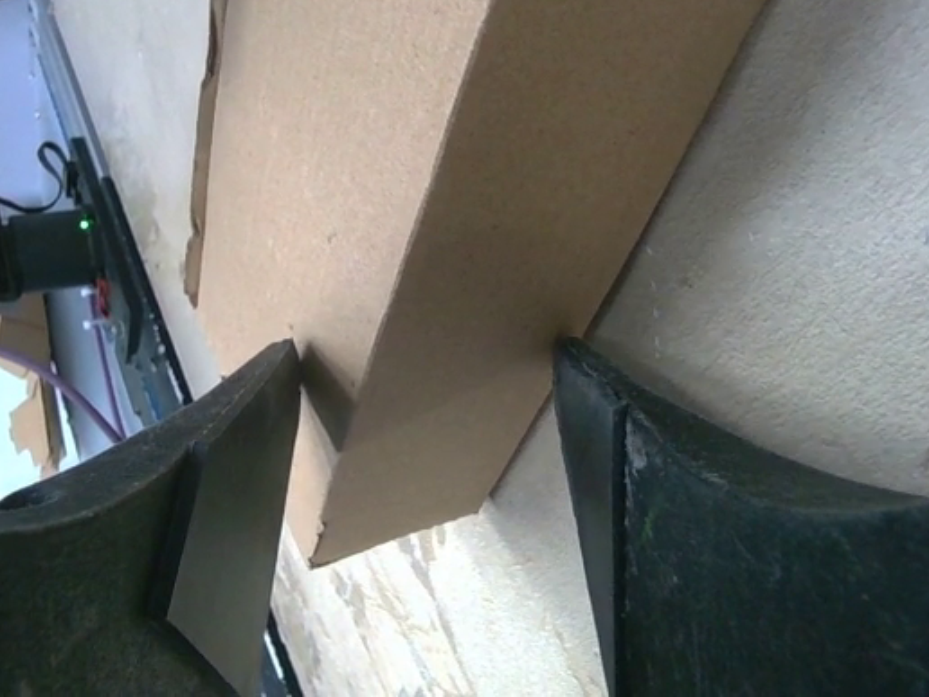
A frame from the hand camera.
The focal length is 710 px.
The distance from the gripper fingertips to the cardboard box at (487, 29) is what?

76mm

